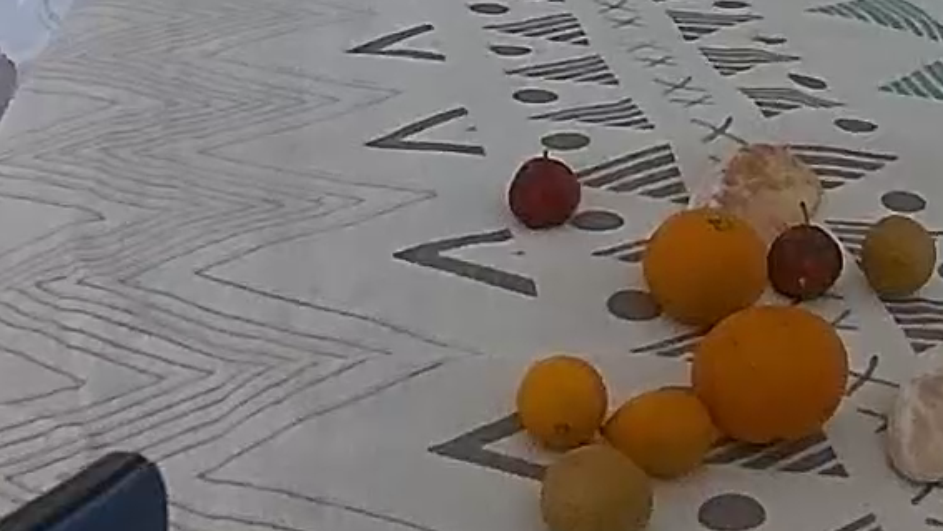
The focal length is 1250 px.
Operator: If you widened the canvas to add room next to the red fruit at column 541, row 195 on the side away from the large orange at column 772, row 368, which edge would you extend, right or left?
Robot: Left.
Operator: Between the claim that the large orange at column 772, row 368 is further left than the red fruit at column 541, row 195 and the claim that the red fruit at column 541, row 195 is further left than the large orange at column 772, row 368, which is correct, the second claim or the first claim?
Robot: The second claim.
